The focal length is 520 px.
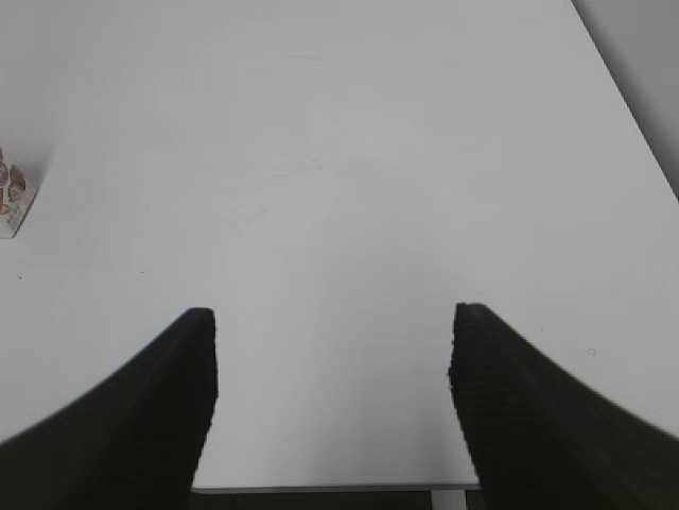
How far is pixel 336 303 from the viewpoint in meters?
0.40

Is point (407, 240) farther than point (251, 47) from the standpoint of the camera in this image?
No

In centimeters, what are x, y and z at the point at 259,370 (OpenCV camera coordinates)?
(-5.8, 9.4, 36.5)

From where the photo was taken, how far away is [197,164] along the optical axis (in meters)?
0.48

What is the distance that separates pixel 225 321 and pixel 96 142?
0.24m

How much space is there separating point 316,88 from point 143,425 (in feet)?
1.65

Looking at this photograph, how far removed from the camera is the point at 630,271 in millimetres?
416

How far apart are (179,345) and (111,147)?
1.478 ft

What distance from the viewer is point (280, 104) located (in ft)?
1.75

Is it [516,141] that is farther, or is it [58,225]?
[516,141]

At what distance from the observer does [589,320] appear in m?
0.39

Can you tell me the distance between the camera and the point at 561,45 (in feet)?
1.96

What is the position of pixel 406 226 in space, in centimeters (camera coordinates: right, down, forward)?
(5.5, -0.7, 44.1)

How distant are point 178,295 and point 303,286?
0.10m

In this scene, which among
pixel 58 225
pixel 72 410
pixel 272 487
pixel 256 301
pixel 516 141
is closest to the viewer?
pixel 72 410

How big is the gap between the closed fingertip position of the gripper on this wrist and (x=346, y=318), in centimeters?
27.1

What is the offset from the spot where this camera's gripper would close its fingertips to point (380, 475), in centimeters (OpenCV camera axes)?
(2.5, 12.4, 20.5)

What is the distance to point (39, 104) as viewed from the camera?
52.9cm

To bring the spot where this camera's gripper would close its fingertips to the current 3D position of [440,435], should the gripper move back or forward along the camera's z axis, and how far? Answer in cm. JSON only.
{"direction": "forward", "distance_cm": 21.9}

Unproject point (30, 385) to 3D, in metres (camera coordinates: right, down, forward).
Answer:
(-0.212, 0.102, 0.358)

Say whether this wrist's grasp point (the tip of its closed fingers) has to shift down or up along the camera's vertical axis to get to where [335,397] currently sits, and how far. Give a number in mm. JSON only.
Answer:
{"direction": "down", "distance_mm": 85}

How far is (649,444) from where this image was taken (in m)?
0.07

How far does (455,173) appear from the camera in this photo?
0.48m

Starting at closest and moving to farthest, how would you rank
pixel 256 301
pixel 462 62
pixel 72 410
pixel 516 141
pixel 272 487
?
pixel 72 410
pixel 272 487
pixel 256 301
pixel 516 141
pixel 462 62

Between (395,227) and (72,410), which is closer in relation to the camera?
(72,410)

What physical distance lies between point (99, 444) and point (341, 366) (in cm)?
30.7

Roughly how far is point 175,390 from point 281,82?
500 millimetres
